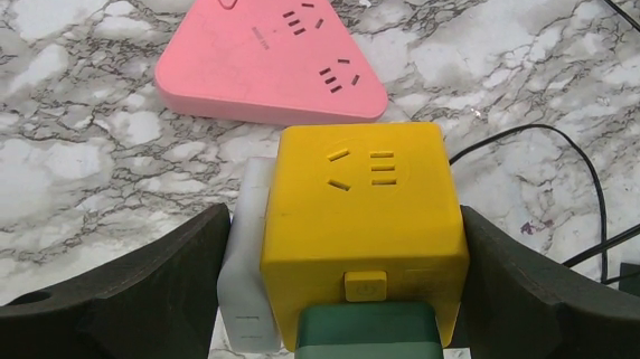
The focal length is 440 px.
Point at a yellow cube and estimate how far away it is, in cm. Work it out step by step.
Pixel: (364, 219)
Opposite edges: (264, 239), (463, 232)
Apparent size = √((463 - 264)² + (239 - 232)²) = 199 px
Actual size ≈ 5.6 cm
Distance = focal length × actual size / apparent size = 440 × 5.6 / 199 = 12.4 cm
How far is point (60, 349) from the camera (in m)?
0.063
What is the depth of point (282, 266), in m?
0.119
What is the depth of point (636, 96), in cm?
33.3
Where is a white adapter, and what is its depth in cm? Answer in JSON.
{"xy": [244, 303], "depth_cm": 12.9}
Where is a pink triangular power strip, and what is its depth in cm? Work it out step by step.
Pixel: (262, 49)
Opposite edges: (171, 109), (330, 7)
Apparent size = √((330 - 171)² + (109 - 7)²) = 189 px
Actual size ≈ 11.5 cm
Distance = focal length × actual size / apparent size = 440 × 11.5 / 189 = 26.8 cm
